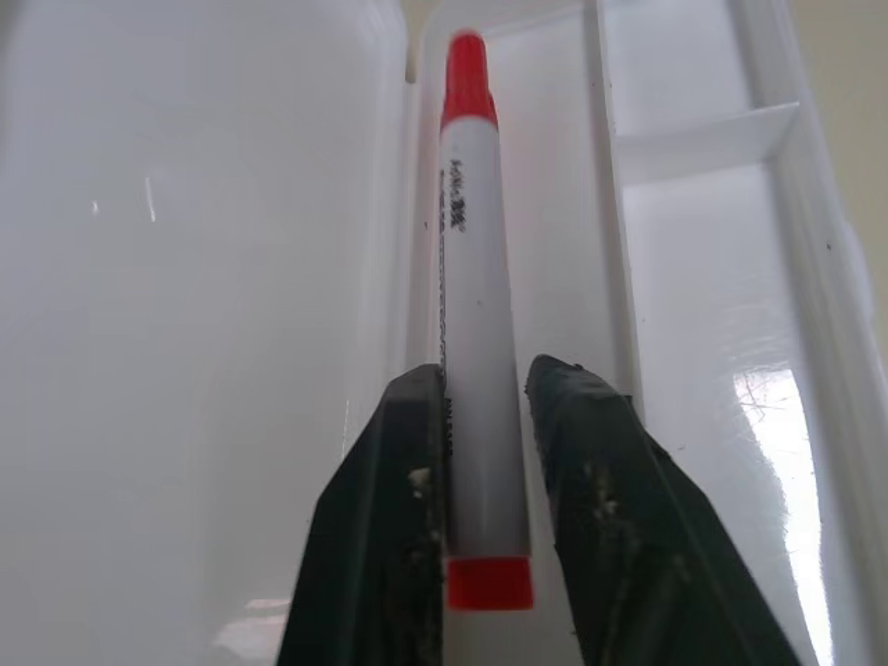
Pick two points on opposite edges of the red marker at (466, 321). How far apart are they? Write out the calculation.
Physical size ~ 1.3 cm
Endpoints: (442, 322), (511, 320)
Size in the image = sqrt((511 - 442)**2 + (322 - 320)**2) = 69 px
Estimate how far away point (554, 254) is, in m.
0.130
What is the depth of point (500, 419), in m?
0.094
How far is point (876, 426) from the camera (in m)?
0.094
